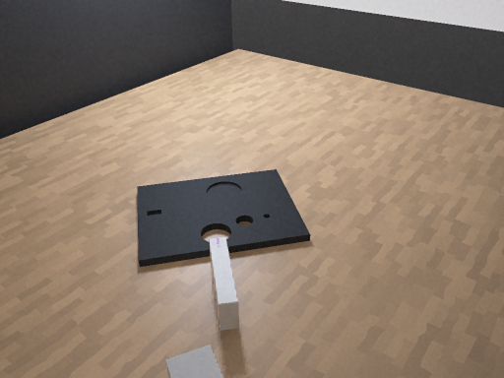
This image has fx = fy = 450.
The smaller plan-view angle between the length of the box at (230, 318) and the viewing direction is 9°.
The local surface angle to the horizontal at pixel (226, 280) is 0°.
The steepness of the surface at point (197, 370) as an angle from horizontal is 0°.
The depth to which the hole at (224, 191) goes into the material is 4 millimeters.
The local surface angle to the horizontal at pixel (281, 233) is 2°.
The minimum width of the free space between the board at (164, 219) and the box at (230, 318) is 14 millimeters.
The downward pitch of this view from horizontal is 34°.
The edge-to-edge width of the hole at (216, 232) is 40 millimeters.
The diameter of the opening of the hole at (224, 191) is 53 millimeters.
